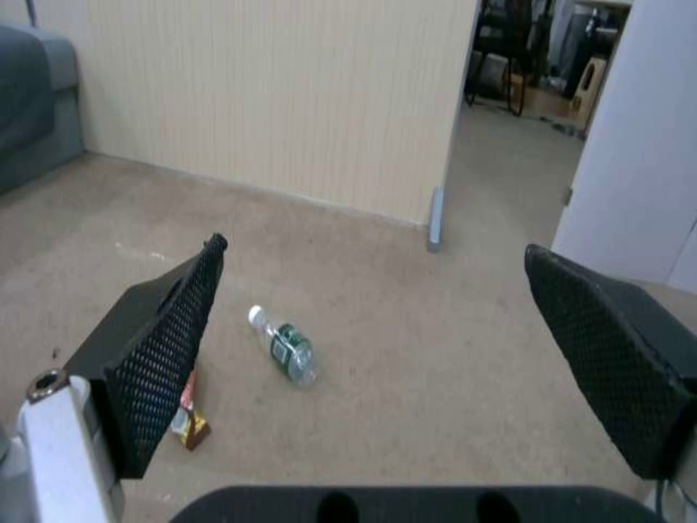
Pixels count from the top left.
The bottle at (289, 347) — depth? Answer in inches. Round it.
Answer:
25 inches from the camera.
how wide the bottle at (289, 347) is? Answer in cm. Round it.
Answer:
About 6 centimetres.
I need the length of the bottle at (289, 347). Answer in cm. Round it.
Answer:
I'd say 17 centimetres.
